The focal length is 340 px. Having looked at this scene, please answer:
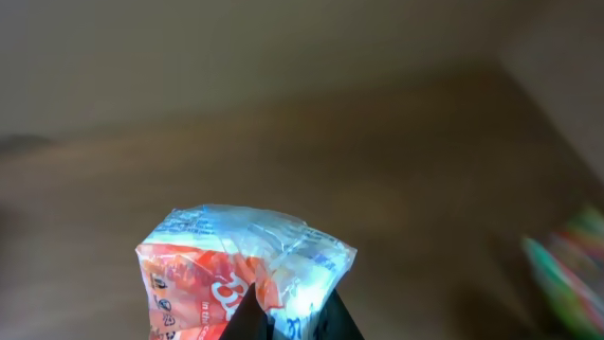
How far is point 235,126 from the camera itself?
402mm

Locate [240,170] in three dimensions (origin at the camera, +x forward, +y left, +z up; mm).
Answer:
(375, 67, 0)

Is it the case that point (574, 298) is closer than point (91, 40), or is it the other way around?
point (91, 40)

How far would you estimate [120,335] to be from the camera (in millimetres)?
275

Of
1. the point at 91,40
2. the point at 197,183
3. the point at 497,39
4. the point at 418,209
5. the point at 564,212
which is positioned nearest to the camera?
the point at 91,40

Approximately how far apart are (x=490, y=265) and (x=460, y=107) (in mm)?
236

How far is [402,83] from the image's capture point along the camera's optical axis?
51.0 cm

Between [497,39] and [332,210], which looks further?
[497,39]

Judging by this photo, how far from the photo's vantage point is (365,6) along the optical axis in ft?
1.174

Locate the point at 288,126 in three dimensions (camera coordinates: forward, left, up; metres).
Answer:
(0.421, 0.017, 0.053)

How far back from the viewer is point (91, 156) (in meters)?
0.343

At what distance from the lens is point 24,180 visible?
0.317 metres

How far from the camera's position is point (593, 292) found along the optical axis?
1.213 feet

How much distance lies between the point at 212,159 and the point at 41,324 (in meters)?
0.204

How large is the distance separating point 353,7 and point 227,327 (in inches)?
13.92

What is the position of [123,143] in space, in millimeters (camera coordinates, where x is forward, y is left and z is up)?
(358, 189, 28)

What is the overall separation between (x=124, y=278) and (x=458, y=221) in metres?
0.363

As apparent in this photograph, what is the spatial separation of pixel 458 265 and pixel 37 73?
44.4 centimetres

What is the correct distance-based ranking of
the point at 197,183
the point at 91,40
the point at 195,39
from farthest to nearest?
the point at 197,183 → the point at 195,39 → the point at 91,40

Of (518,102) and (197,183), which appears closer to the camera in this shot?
(197,183)

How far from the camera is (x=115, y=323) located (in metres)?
0.278

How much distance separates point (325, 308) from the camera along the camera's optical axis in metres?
0.076

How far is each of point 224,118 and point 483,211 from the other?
33.7 centimetres
